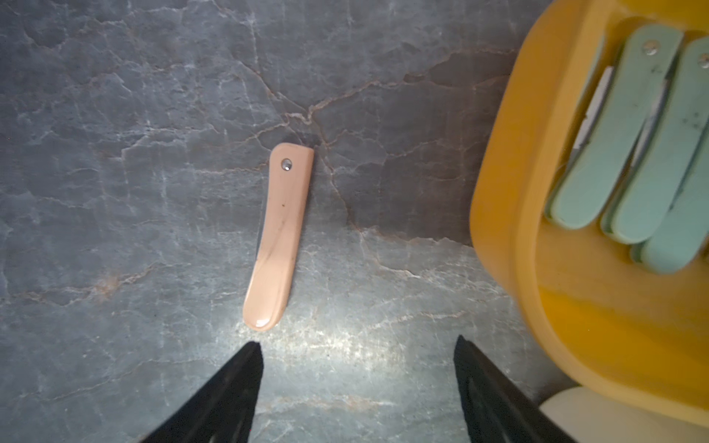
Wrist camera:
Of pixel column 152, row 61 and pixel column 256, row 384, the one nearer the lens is pixel column 256, row 384.
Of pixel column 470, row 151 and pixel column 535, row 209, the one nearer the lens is pixel column 535, row 209.
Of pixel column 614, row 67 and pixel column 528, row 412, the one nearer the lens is pixel column 528, row 412.
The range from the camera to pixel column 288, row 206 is 12.8cm.
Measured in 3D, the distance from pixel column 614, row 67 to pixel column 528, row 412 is 15.4cm.
